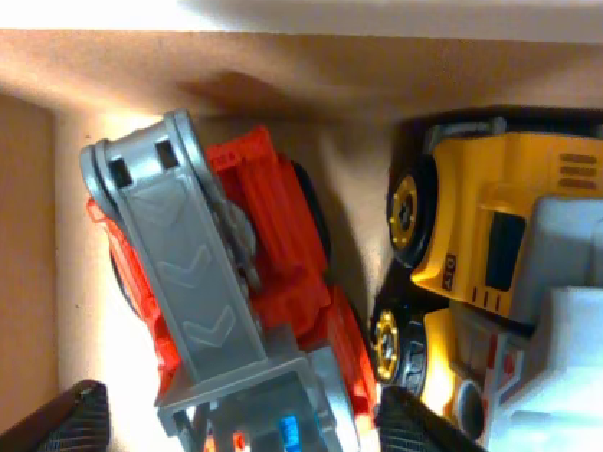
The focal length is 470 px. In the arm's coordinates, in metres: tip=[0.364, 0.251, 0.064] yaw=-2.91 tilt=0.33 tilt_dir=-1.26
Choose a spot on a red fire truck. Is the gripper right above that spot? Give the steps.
Red fire truck: at (218, 297)
Going straight down, the gripper lands at: (240, 402)
Gap right in the image: about -0.004 m
Gap up in the image: about 0.025 m
Image right, in the arm's axes = (cos(yaw), sin(yaw)) = (cos(-2.91), sin(-2.91)) = (-0.973, -0.230)
Image up, in the arm's axes = (-sin(yaw), cos(yaw)) = (0.230, -0.973)
Move = gap right * image right + gap up * image up = -0.004 * (-0.973, -0.230) + 0.025 * (0.230, -0.973) = (0.010, -0.023) m
Target = tip + move = (0.364, 0.251) + (0.010, -0.023) = (0.374, 0.228) m
Length of the move = sqrt(0.010^2 + (-0.023)^2) = 0.025 m
Lined up (within 0.02 m)? 0.025 >= 0.02, so no
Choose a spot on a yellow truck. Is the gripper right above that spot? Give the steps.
Yellow truck: at (504, 209)
Going straight down, the gripper lands at: (240, 402)
Gap right in the image: about 0.060 m
Gap up in the image: about 0.043 m
Image right, in the arm's axes = (cos(yaw), sin(yaw)) = (cos(-2.91), sin(-2.91)) = (-0.973, -0.230)
Image up, in the arm's axes = (-sin(yaw), cos(yaw)) = (0.230, -0.973)
Move = gap right * image right + gap up * image up = 0.060 * (-0.973, -0.230) + 0.043 * (0.230, -0.973) = (-0.048, -0.056) m
Target = tip + move = (0.364, 0.251) + (-0.048, -0.056) = (0.316, 0.195) m
Length of the move = sqrt((-0.048)^2 + (-0.056)^2) = 0.074 m
Lined up (within 0.02 m)? 0.074 >= 0.02, so no
